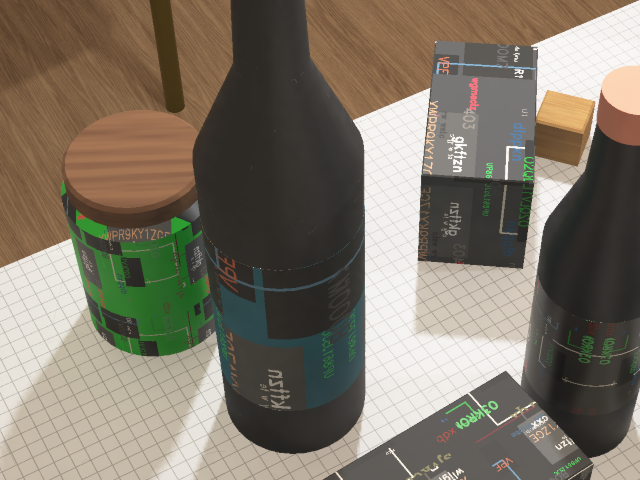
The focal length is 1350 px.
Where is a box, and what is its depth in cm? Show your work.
Pixel: (479, 155)
Endpoints: (471, 264), (487, 44)
Size in the image = sqrt((487 - 471)**2 + (264 - 44)**2) = 221 px
Actual size ~ 13.3 cm
Depth = focal length * actual size / size in the image = 1350 * 13.3 / 221 = 81.2 cm
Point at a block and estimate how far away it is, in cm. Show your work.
Pixel: (563, 127)
Endpoints: (554, 160), (570, 95)
Size in the image = sqrt((570 - 554)**2 + (160 - 95)**2) = 67 px
Actual size ~ 4.1 cm
Depth = focal length * actual size / size in the image = 1350 * 4.1 / 67 = 82.6 cm
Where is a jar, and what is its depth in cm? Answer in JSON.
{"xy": [139, 231], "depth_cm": 67.6}
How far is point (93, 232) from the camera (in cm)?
68.0
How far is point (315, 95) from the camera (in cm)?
55.8
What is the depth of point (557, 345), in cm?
64.4
